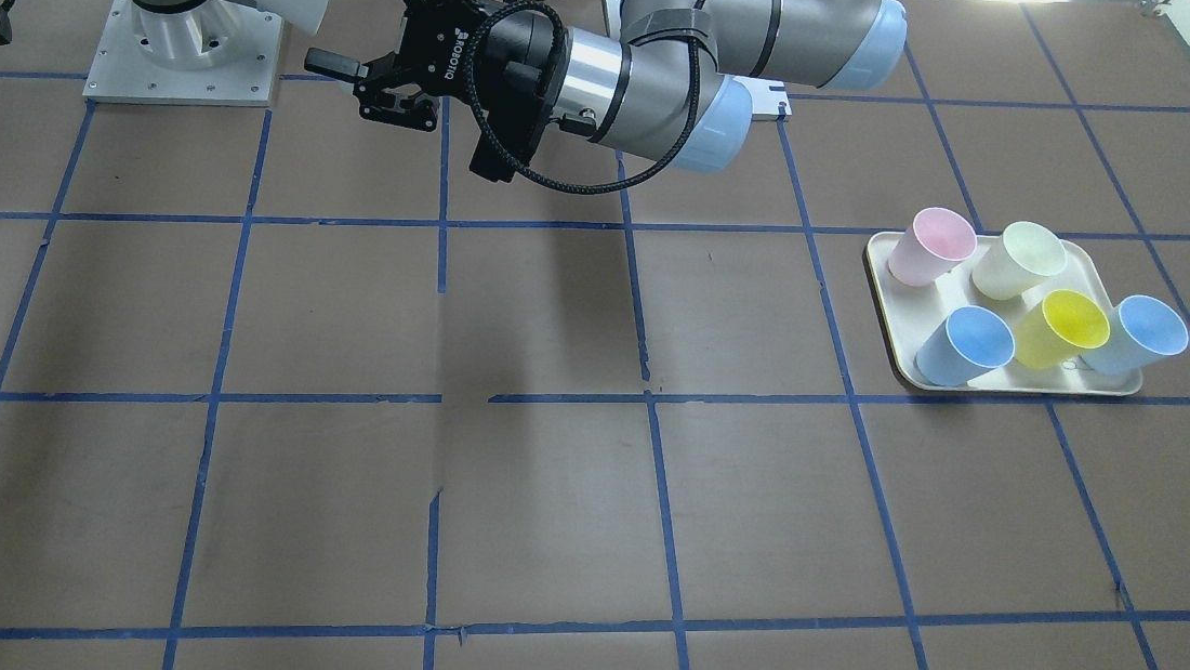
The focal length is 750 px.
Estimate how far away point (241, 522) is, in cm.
77.4
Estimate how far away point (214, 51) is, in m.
1.062
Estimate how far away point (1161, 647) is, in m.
0.755
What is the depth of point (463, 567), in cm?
76.4
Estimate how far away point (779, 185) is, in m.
1.032
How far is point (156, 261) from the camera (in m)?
0.917
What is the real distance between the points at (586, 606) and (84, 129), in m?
0.883
